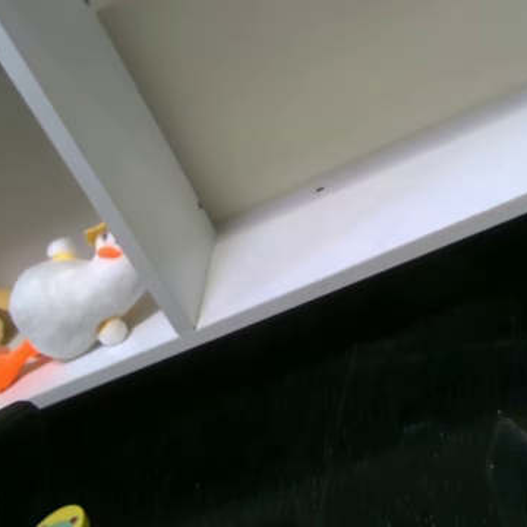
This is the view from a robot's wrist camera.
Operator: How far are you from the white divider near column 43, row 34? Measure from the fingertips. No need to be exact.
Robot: 31 cm
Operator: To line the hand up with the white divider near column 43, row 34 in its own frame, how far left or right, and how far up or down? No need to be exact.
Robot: left by 15 cm; up by 6 cm
